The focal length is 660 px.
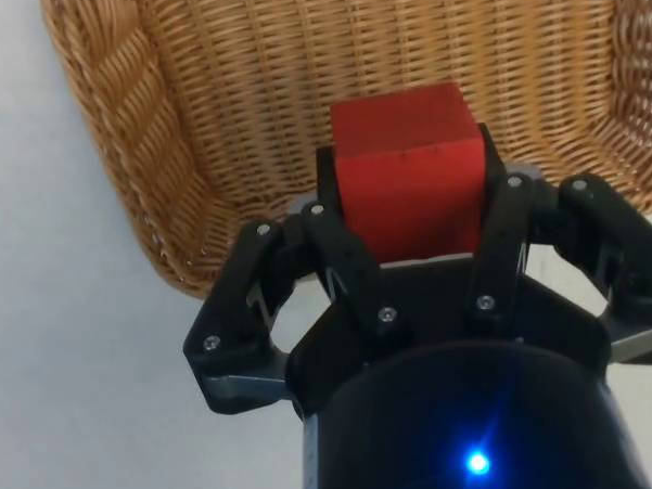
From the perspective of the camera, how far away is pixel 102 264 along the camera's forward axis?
42.4 centimetres

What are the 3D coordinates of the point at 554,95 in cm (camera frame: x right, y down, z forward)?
(12.8, -8.3, 37.4)

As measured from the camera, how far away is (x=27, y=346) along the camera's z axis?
457 mm

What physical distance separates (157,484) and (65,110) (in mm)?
328

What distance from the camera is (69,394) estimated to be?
0.485 m

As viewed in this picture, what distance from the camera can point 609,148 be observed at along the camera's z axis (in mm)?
376

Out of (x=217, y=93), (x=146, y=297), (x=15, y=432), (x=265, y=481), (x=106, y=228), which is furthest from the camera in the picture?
(x=265, y=481)

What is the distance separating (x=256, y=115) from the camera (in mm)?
365

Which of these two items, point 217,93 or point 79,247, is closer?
point 217,93

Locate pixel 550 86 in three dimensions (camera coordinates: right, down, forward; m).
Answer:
(0.125, -0.088, 0.371)

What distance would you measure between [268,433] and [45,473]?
7.15 inches

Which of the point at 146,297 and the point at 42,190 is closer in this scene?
the point at 42,190

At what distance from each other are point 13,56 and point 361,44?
0.597 feet

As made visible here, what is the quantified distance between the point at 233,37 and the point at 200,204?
9.3cm

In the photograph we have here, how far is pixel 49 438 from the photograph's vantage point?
0.509m

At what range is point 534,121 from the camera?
38.2cm

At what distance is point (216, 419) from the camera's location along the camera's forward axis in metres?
0.512

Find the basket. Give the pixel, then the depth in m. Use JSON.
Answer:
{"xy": [140, 169], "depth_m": 0.329}
